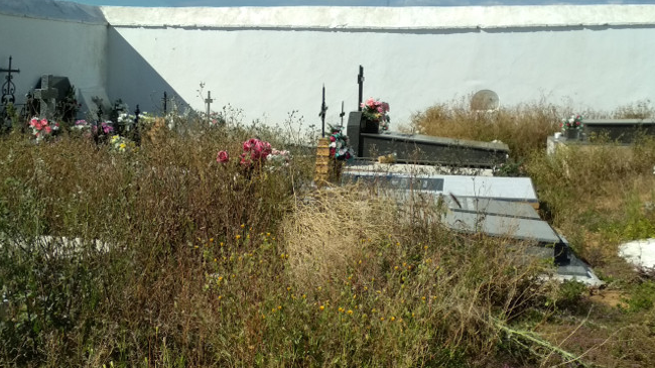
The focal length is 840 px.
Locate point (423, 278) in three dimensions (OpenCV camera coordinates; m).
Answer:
(0.51, 0.50, 4.43)

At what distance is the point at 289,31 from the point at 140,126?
639cm

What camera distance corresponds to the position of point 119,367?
3.74 m

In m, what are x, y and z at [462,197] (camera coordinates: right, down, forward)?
(1.31, 0.13, 8.14)

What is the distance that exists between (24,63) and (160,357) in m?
11.7

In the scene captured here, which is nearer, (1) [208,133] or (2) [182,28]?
(1) [208,133]

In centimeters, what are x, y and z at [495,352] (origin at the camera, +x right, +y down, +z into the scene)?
(92, 93, 457)

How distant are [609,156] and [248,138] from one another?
217 inches

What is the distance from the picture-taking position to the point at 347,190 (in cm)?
634

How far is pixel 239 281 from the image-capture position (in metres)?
4.21

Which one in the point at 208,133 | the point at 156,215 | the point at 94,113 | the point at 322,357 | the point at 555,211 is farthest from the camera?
the point at 94,113

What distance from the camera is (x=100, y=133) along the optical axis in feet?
36.3

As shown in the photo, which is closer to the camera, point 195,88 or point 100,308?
point 100,308

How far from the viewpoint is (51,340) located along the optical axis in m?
3.51

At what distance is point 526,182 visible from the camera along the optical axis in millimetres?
9413

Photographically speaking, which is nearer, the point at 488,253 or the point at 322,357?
the point at 322,357

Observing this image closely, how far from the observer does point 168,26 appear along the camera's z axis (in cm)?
1731

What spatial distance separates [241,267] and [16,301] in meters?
1.12

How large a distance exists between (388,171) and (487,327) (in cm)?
458

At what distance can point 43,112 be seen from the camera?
42.2ft

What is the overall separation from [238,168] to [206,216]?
104 centimetres

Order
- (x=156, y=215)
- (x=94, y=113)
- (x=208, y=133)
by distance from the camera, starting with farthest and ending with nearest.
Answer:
(x=94, y=113), (x=208, y=133), (x=156, y=215)

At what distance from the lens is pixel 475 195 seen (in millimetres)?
8308
